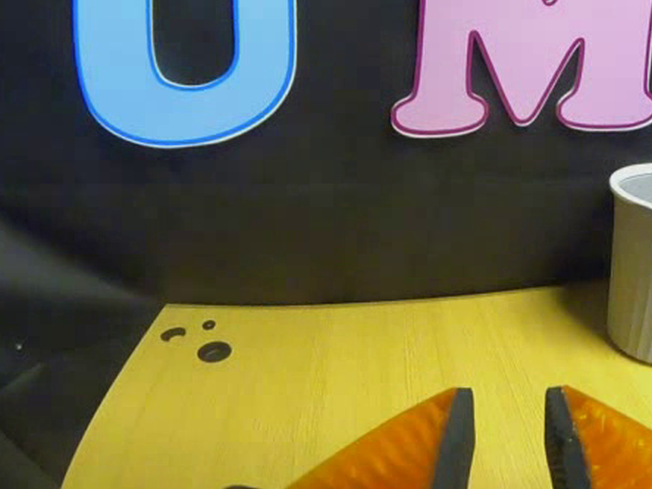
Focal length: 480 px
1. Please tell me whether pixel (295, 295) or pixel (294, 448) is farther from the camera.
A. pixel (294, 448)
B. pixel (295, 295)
B
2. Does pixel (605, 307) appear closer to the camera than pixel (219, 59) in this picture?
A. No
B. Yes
A
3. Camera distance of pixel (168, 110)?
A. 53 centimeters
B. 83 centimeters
A
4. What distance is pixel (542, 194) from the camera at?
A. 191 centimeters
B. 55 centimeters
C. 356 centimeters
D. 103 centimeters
B
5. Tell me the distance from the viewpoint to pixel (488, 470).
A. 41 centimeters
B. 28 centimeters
A
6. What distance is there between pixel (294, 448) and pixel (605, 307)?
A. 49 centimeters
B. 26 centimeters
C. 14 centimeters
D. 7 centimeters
A
